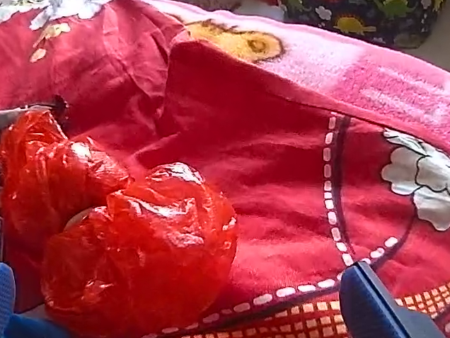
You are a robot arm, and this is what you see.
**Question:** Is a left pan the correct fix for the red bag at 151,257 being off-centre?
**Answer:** yes

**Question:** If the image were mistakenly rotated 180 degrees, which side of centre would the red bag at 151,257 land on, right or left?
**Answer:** right

